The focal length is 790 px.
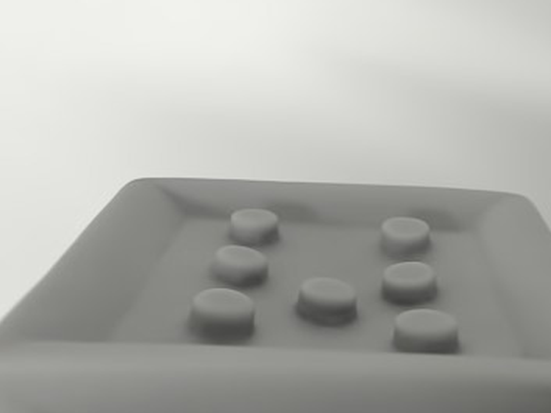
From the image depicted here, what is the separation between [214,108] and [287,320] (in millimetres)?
174

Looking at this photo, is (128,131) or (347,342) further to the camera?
(128,131)

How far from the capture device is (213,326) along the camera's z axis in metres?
0.077

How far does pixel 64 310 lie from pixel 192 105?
175 millimetres

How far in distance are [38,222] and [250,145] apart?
0.241 feet

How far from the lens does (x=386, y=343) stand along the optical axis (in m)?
0.076

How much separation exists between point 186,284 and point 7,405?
0.89 inches

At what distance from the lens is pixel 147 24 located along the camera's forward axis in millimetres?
242

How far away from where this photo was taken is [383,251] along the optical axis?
0.095m

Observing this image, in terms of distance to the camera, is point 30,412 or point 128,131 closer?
point 30,412

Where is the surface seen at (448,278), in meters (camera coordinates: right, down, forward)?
(0.020, 0.008, 0.088)

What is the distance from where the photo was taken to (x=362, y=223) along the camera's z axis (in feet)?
0.334

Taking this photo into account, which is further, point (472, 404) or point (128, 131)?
point (128, 131)

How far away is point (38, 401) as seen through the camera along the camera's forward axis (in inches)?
2.77

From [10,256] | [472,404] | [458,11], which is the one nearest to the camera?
[472,404]

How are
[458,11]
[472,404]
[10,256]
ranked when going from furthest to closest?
[10,256] > [458,11] > [472,404]

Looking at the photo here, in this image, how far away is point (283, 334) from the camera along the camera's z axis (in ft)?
0.253

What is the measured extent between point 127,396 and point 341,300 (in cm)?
2.3

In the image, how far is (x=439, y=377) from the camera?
0.068 meters

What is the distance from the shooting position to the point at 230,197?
0.105 metres

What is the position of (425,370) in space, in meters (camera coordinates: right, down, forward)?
(0.013, 0.014, 0.068)

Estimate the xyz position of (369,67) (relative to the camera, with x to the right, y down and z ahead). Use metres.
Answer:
(0.029, -0.042, 0.241)
